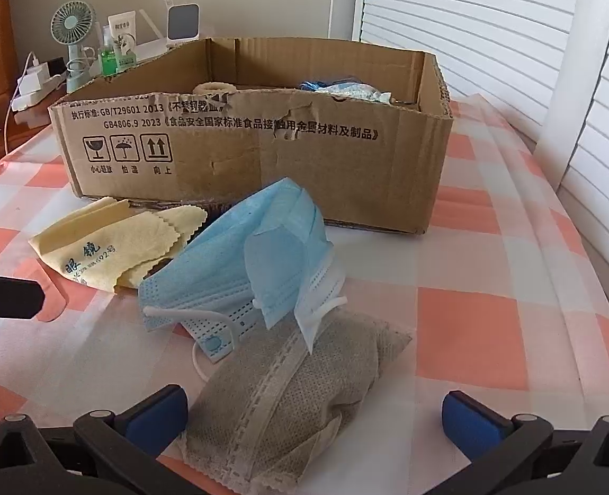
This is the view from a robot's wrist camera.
For this image, determine the depth of the point at (429,222).

~8.8 inches.

Next, the distance between the point at (332,454) and the point at (463,179).

~9.2 inches.

Please determine whether the point at (113,287) is closer to the camera than the point at (18,69). Reply YES or NO.

YES.

What is the distance between the point at (18,69) and the point at (113,287), measured point to point?

~36.7 inches.

